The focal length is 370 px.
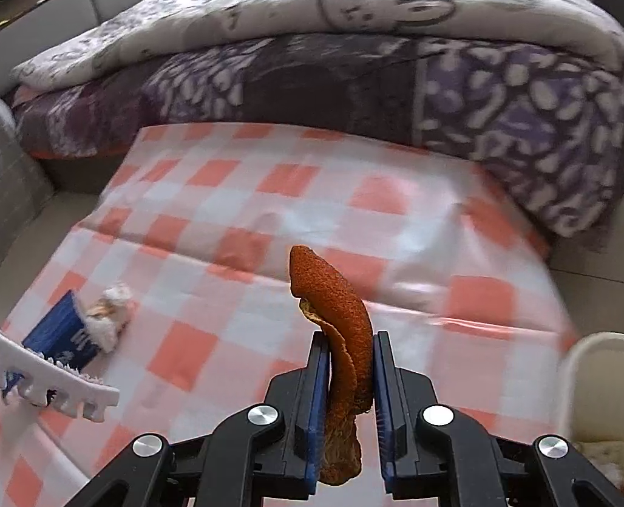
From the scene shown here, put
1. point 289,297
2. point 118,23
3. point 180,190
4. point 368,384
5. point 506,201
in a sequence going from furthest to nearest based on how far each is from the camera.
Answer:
point 118,23 > point 180,190 > point 506,201 > point 289,297 > point 368,384

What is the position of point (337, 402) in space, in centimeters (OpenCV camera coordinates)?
(0.7, 4.4, 10.6)

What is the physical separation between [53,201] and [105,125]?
734 millimetres

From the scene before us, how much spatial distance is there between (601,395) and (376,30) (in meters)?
0.527

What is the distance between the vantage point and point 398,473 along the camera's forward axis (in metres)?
0.065

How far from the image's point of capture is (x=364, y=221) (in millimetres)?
356

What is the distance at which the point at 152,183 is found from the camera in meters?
0.500

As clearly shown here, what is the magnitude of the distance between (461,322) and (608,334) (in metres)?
0.124

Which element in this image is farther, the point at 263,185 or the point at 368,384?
the point at 263,185

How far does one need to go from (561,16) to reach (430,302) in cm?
41.8

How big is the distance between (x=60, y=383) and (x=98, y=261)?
0.306 metres

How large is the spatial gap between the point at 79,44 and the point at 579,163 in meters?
1.778

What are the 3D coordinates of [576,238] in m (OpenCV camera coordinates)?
(0.329, -0.019, 0.385)

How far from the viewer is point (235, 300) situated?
0.334 meters

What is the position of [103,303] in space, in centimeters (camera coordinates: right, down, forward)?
(-21.0, 4.9, 33.2)

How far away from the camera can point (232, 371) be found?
28.8 centimetres

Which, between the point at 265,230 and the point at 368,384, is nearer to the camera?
the point at 368,384

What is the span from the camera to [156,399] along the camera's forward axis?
0.285 m

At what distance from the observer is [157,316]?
1.130 feet

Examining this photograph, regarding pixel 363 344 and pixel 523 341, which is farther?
pixel 523 341

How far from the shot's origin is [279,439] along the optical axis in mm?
76

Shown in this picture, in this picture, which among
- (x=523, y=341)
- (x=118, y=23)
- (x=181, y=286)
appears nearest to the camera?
(x=523, y=341)

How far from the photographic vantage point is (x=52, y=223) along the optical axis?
1119 millimetres
